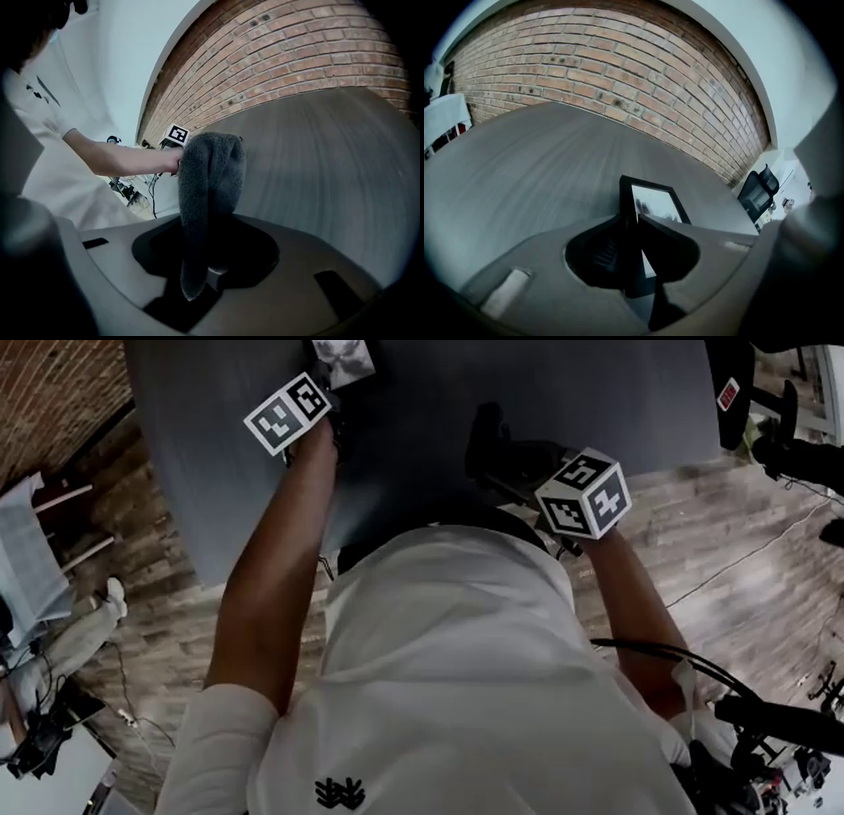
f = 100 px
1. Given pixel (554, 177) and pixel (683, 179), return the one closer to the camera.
pixel (554, 177)
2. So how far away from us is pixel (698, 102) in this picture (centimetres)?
about 42.3 centimeters
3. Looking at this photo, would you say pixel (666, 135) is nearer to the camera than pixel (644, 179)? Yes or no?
no
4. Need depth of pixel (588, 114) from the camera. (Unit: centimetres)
about 40.4 centimeters
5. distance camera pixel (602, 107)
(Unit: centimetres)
about 43.7 centimeters
